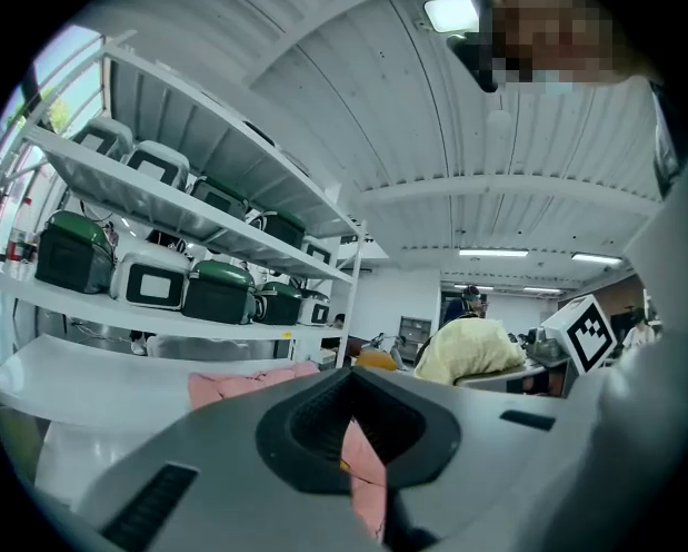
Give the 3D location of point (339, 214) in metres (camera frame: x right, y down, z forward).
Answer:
(-0.032, -0.436, 1.144)

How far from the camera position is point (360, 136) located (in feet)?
4.688

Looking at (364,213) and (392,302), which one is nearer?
(364,213)

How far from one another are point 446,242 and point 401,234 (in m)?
0.939

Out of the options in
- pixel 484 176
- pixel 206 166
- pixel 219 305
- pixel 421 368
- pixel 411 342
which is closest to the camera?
pixel 421 368

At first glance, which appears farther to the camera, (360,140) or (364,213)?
(364,213)

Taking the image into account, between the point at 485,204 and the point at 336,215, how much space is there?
2197 millimetres

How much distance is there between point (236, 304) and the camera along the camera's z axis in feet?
2.046

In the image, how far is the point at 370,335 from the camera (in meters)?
4.622

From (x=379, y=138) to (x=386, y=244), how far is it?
2045mm

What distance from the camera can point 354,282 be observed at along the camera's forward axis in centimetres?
129.7

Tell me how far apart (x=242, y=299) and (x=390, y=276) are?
447.0cm

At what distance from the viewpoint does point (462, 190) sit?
156.7cm

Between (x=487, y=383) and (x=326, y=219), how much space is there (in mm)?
1289

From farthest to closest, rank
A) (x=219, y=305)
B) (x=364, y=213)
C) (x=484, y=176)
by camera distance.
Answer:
1. (x=364, y=213)
2. (x=484, y=176)
3. (x=219, y=305)

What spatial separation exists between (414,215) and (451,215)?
602 mm

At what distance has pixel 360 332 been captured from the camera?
4708mm

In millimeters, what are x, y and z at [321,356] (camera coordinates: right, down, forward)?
(-211, 761, 1481)

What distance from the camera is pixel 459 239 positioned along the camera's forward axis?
2844 millimetres

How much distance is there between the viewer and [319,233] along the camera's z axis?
1.517 metres

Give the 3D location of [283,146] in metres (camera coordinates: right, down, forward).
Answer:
(-0.577, -1.246, 1.337)

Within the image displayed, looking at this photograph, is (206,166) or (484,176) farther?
(484,176)

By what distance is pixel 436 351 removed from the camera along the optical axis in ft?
0.581
